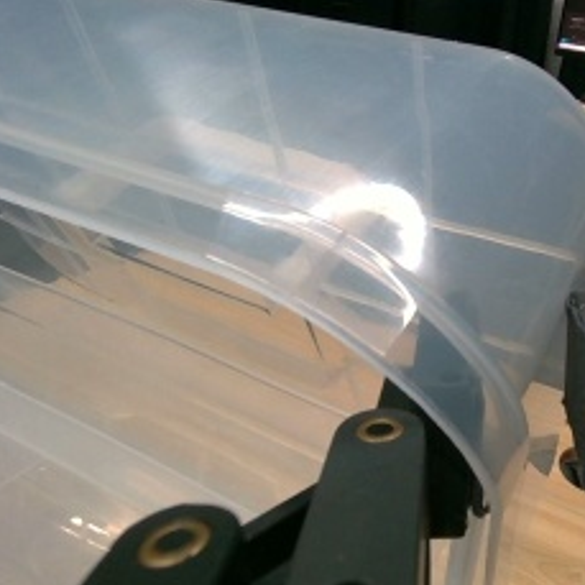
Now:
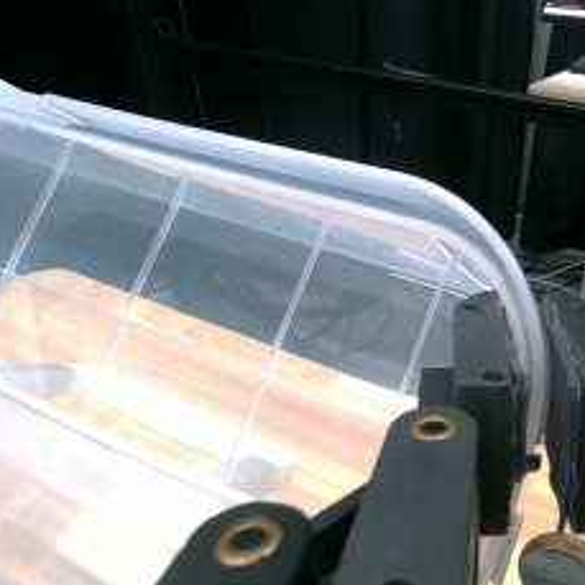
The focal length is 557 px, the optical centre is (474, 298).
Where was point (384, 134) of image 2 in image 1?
hidden
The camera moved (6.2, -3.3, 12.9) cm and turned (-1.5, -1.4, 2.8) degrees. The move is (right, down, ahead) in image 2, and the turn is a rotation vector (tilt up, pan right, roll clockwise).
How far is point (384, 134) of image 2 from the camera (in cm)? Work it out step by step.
Same point in image 1: hidden, so can't triangulate
Depth ≈ 143.5 cm
